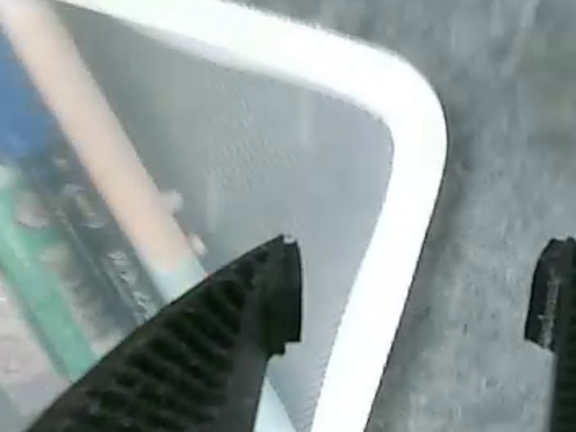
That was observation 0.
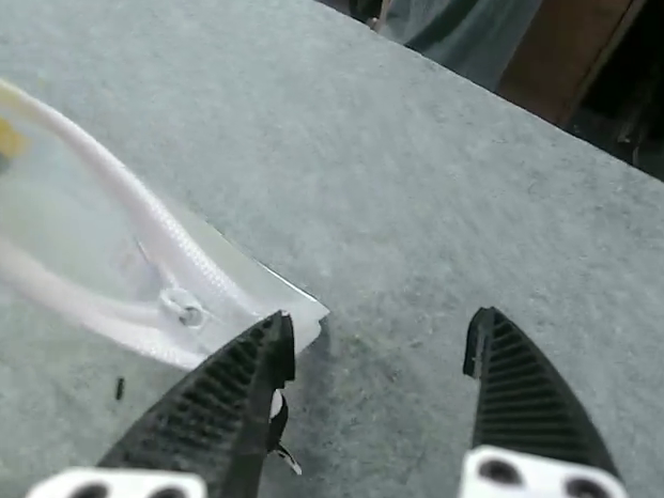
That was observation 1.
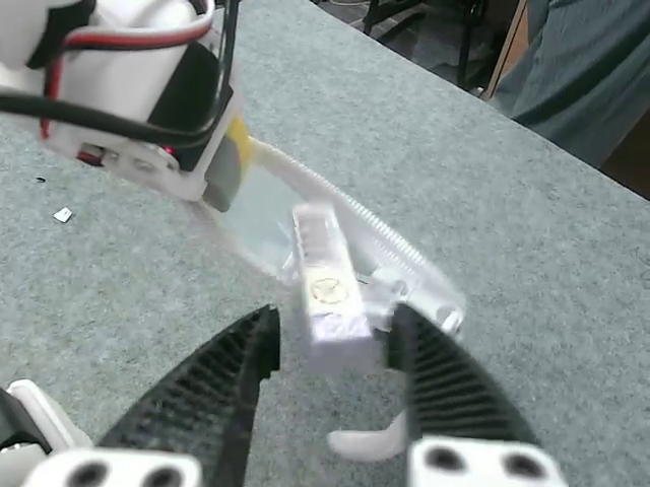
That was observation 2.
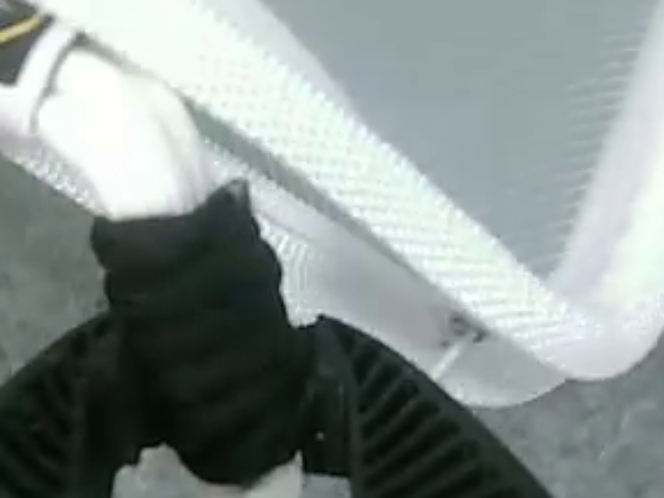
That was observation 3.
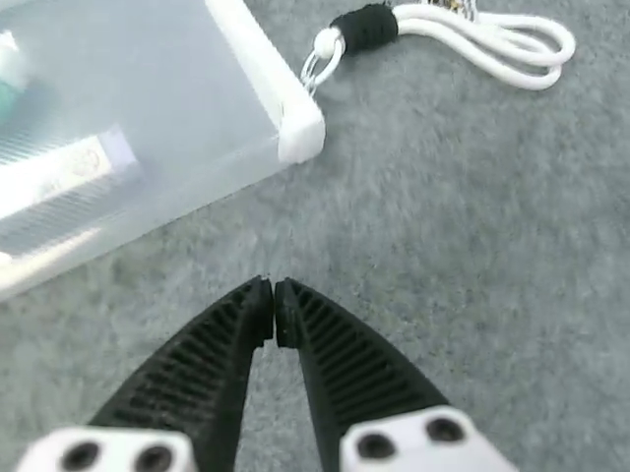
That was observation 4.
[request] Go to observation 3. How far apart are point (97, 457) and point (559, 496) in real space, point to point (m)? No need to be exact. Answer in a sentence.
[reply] Point (559, 496) lies at a distance from point (97, 457) of about 0.18 m.
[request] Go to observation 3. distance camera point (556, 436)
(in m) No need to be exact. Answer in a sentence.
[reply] From where the picture was taken, point (556, 436) is about 0.26 m away.
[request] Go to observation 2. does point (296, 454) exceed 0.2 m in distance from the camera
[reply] yes
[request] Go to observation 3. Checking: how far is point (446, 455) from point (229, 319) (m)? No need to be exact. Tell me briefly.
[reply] Straight-line distance, point (446, 455) to point (229, 319): 0.03 m.
